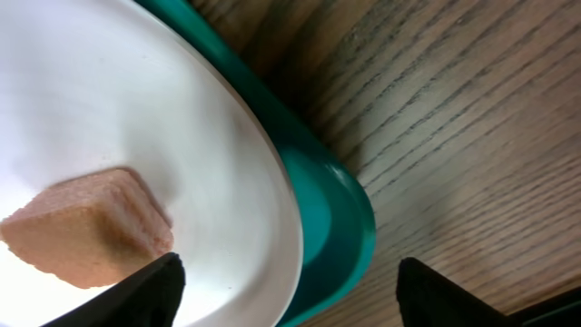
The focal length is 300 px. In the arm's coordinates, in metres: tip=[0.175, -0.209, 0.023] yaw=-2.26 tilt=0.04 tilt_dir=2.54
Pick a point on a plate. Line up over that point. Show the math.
Plate: pixel (118, 100)
Going straight down, the gripper lands at: (288, 245)
Offset right in the picture ≈ -0.056 m
Offset up in the picture ≈ 0.047 m
Picture right, in the arm's axes = (cos(yaw), sin(yaw)) = (cos(-2.26), sin(-2.26)) = (-0.636, -0.772)
Picture up, in the arm's axes = (-sin(yaw), cos(yaw)) = (0.772, -0.636)
Move = offset right × picture right + offset up × picture up = -0.056 × (-0.636, -0.772) + 0.047 × (0.772, -0.636) = (0.072, 0.013) m
Goal = tip + move = (0.175, -0.209) + (0.072, 0.013) = (0.247, -0.196) m
Distance to move = √(0.072² + 0.013²) = 0.073 m
Lined up before moving (within 0.02 m)? 0.073 ≥ 0.02, so no
